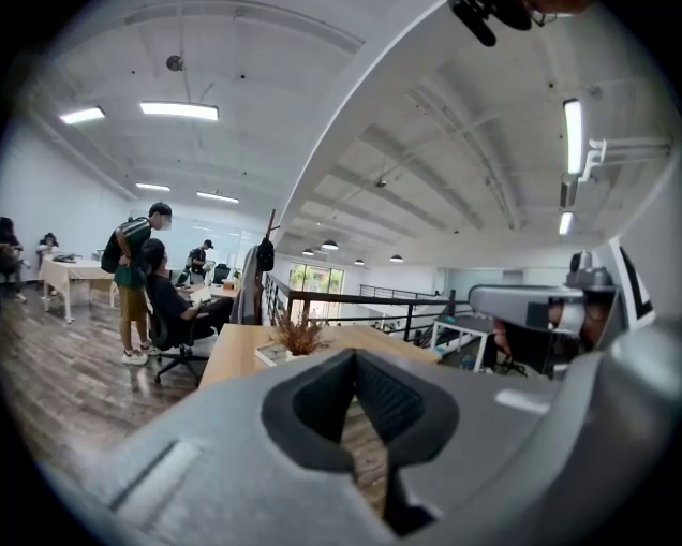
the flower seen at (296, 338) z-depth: 0.55 metres
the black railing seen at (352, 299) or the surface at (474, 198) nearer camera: the black railing seen at (352, 299)
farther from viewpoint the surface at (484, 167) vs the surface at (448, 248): the surface at (448, 248)
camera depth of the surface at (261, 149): 2.79 metres
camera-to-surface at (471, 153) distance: 1.76 metres
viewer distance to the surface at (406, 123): 1.82 metres
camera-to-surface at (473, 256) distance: 4.92 metres
